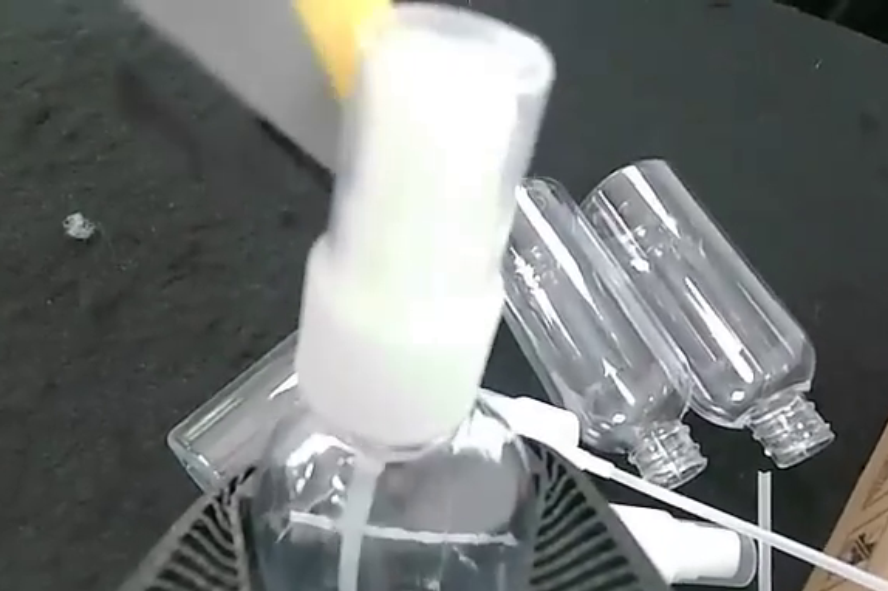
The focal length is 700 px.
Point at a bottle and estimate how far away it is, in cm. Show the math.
Location: (749, 356)
Opposite edges: (632, 164), (801, 461)
Size in the image = √((801 - 632)² + (461 - 164)²) = 342 px
Real size ≈ 11.6 cm
Depth = focal length × real size / size in the image = 700 × 11.6 / 342 = 23.7 cm
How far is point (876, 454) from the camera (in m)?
0.235
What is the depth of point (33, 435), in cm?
22.9
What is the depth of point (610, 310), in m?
0.225
